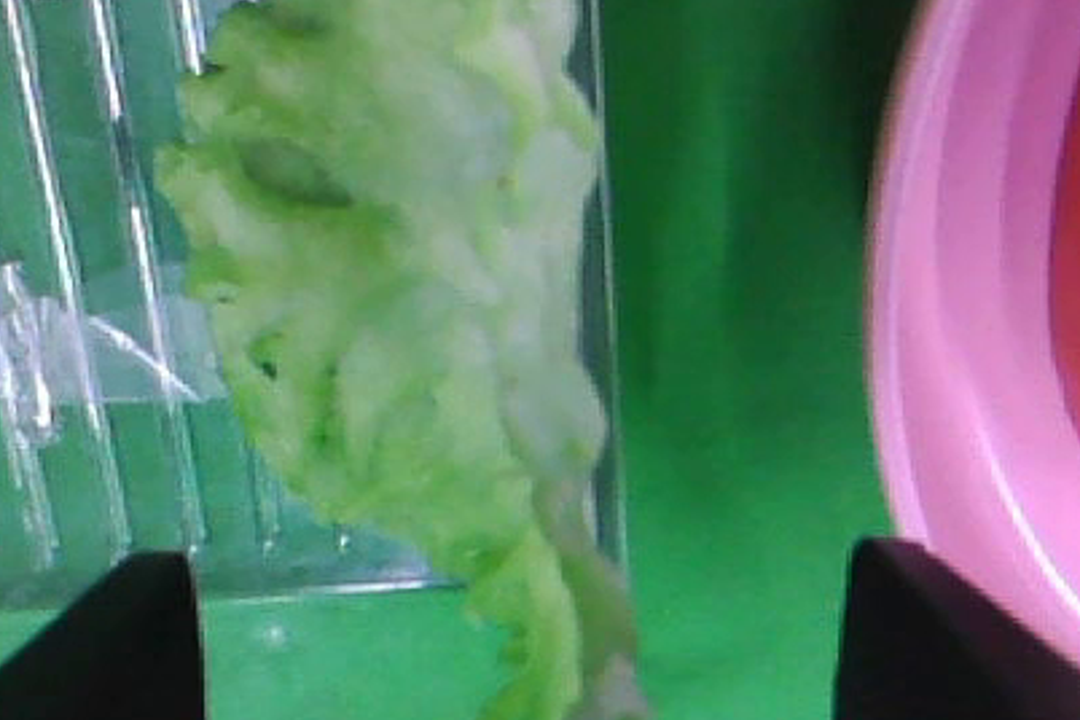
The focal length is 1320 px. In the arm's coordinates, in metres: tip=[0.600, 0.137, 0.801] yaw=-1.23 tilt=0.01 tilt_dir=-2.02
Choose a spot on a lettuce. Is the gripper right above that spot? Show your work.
Lettuce: pixel (377, 178)
Spot straight below the gripper: (501, 364)
Error right in the image ≈ -0.016 m
Error up in the image ≈ 0.024 m
Image right, in the arm's axes = (cos(yaw), sin(yaw)) = (cos(-1.23), sin(-1.23)) = (0.334, -0.942)
Image up, in the arm's axes = (-sin(yaw), cos(yaw)) = (0.942, 0.334)
Move = error right · image right + error up · image up = -0.016 · (0.334, -0.942) + 0.024 · (0.942, 0.334) = (0.017, 0.023) m
New position = tip + move = (0.600, 0.137) + (0.017, 0.023) = (0.617, 0.160) m
Distance to move = √(0.017² + 0.023²) = 0.029 m
Lined up (within 0.02 m)? 0.029 ≥ 0.02, so no
